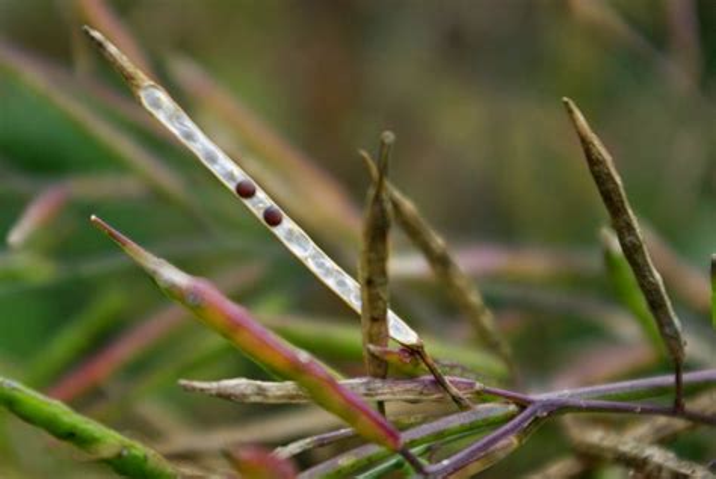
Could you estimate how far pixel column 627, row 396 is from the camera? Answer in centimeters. About 19.8 centimeters.
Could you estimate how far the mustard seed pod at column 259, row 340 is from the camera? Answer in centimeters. About 17.2 centimeters.
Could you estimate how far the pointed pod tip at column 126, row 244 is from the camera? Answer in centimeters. About 17.6 centimeters.
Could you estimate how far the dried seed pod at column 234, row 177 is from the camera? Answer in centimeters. About 19.0 centimeters.
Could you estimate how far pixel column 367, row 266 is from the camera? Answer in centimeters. About 18.8 centimeters.
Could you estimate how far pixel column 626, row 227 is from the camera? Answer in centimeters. About 19.1 centimeters.
